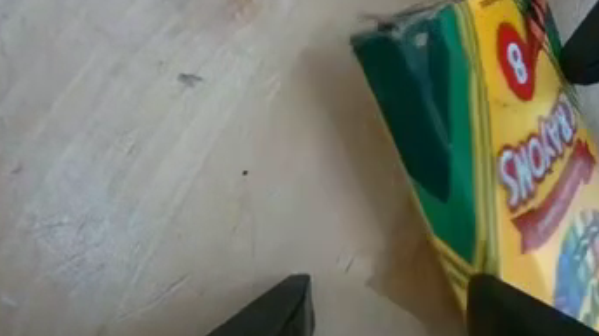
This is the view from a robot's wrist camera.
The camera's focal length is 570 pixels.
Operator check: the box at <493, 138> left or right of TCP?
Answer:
right
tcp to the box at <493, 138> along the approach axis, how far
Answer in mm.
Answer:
19 millimeters
